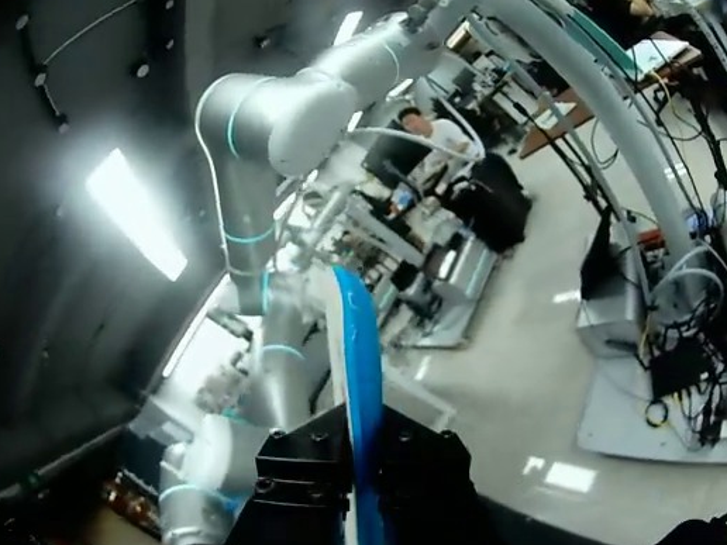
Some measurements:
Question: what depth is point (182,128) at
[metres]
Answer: Point (182,128) sits about 2.135 metres away.

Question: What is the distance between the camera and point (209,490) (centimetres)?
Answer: Roughly 25.6 centimetres from the viewpoint.

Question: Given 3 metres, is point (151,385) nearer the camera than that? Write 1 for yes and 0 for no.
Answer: 0

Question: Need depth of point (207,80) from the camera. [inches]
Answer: About 78.9 inches.

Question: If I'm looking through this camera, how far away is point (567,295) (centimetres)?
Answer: The depth is 119.7 centimetres.

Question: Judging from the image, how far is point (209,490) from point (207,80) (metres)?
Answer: Estimated: 2.932 metres.

